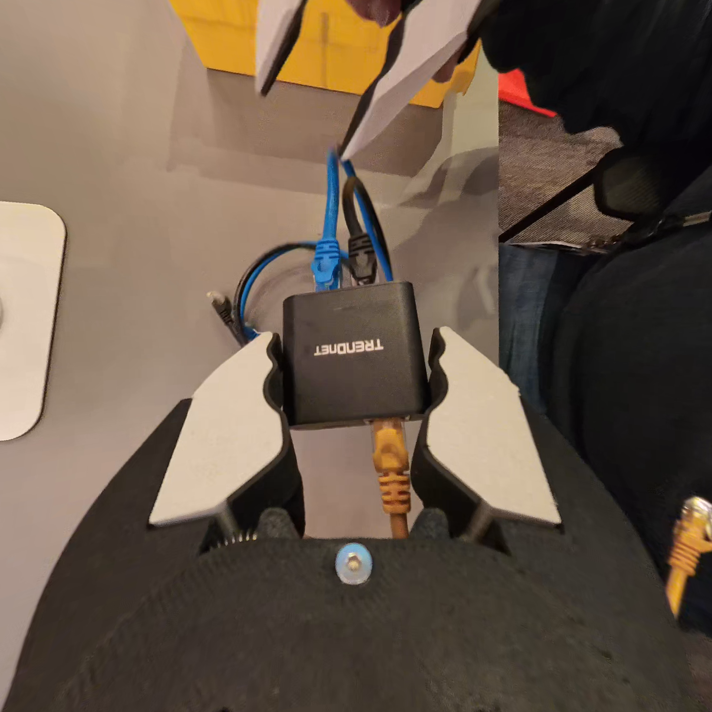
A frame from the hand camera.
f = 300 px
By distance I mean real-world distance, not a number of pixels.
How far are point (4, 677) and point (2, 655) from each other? 1.8 cm
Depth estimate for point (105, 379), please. 28.9 cm
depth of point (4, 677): 25.8 cm
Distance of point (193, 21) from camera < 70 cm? yes
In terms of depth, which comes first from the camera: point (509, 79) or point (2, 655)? point (2, 655)
